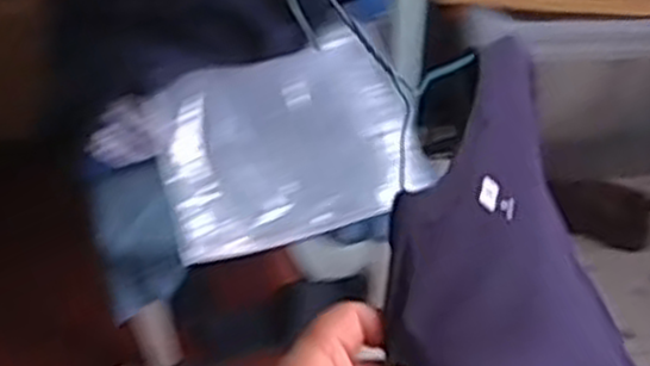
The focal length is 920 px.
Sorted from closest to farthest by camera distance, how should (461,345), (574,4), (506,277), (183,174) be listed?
1. (461,345)
2. (506,277)
3. (183,174)
4. (574,4)

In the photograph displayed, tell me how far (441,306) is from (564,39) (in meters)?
1.113

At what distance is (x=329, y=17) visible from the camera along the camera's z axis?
1.329 metres

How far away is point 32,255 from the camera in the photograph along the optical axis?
71.43 inches

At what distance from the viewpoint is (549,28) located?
147.0cm

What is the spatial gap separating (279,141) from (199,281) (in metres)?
0.536

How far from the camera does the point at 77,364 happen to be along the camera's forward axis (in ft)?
5.885

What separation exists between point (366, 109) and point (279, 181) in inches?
6.67

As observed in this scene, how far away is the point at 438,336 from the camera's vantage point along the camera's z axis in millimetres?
429

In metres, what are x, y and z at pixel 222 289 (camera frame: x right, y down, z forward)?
(-0.192, 0.196, 1.724)

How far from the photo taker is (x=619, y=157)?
6.035ft

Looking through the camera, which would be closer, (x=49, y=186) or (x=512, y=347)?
(x=512, y=347)

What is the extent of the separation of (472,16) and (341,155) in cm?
38.1

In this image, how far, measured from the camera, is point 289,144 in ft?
4.177

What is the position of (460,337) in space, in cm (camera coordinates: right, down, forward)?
(6.4, 7.3, 43.8)

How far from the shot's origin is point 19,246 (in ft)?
5.938

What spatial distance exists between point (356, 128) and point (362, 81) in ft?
0.226

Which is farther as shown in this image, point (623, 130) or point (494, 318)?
point (623, 130)

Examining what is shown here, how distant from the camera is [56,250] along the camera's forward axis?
182.7 cm

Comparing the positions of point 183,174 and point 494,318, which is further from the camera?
point 183,174

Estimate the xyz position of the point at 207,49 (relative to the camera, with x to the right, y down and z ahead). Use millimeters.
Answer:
(-165, -188, 1278)

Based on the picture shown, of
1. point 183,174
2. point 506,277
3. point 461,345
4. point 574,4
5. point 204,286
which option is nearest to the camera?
point 461,345

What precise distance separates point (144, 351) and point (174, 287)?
0.845ft
